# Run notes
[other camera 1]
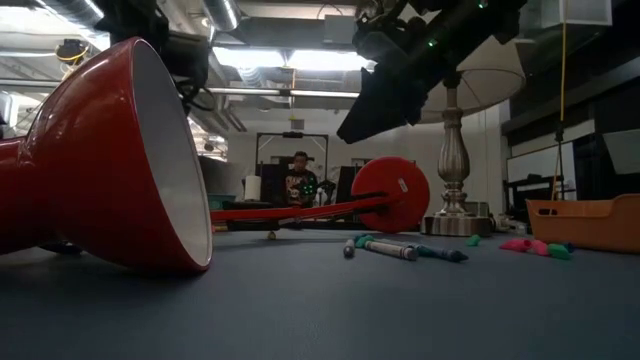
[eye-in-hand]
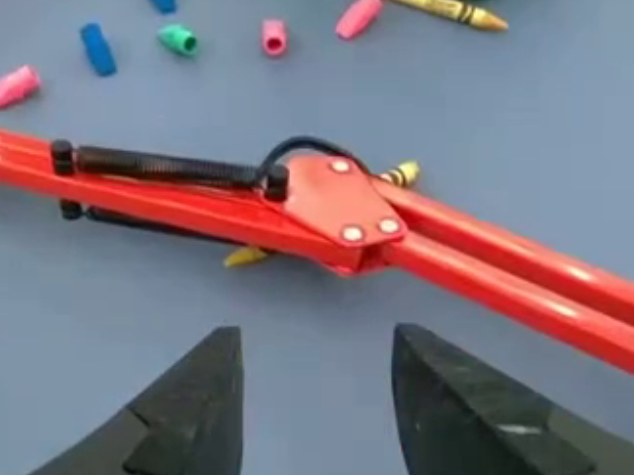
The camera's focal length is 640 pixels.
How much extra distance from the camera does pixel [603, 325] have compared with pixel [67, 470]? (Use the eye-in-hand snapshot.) about 14.3 cm
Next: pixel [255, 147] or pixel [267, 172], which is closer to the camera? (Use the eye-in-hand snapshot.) pixel [267, 172]
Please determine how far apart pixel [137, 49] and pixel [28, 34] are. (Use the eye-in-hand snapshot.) about 5.5 cm
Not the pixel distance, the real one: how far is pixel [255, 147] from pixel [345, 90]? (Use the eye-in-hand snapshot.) about 5.4 cm
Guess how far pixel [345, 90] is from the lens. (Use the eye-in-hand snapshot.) about 30.3 cm
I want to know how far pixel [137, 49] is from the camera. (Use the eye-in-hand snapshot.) about 30.3 cm
